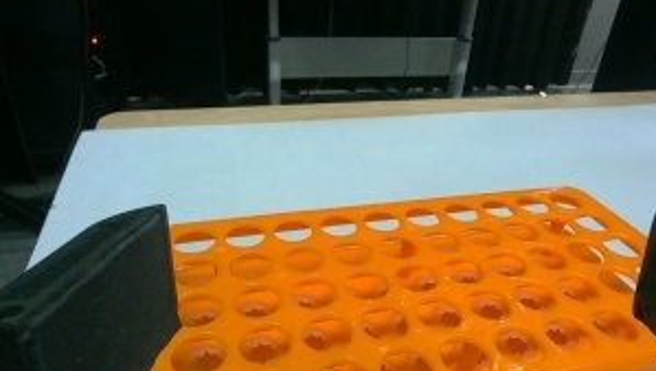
Please determine whether the surface at (x=249, y=95) is closer to the camera than the surface at (x=60, y=115). Format: JSON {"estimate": false}
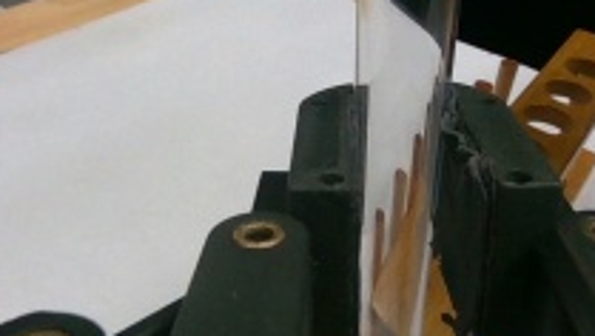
Please determine whether the surface at (x=516, y=249) is closer to the camera than the surface at (x=155, y=197). Format: JSON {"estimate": true}
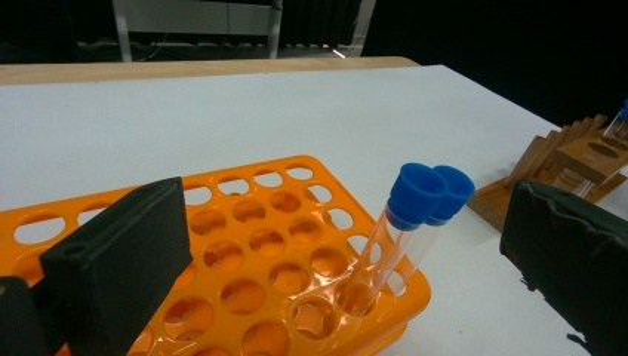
Please determine whether the surface at (x=88, y=22) is closer to the camera than the surface at (x=409, y=294). Format: JSON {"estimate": false}
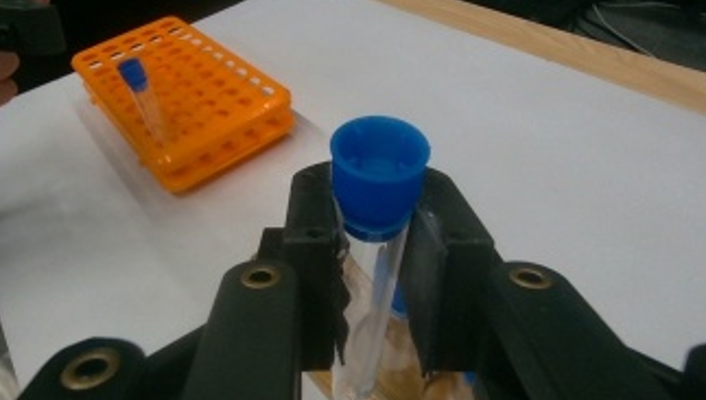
Please determine whether the surface at (x=407, y=9) is closer to the camera than the surface at (x=123, y=156). Format: JSON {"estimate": false}
